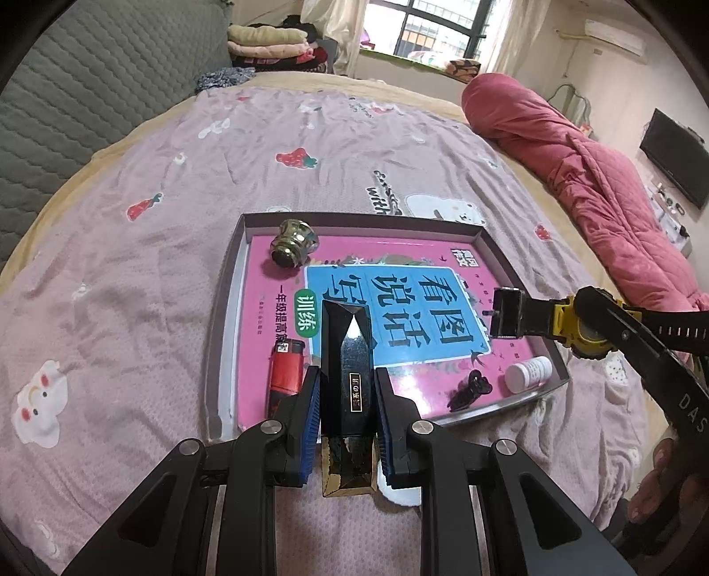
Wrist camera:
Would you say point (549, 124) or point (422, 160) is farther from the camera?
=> Point (549, 124)
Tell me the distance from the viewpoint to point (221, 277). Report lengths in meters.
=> 0.208 meters
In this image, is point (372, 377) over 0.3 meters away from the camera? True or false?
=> False
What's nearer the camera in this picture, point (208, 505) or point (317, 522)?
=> Point (208, 505)
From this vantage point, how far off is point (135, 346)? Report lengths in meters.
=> 0.183 meters
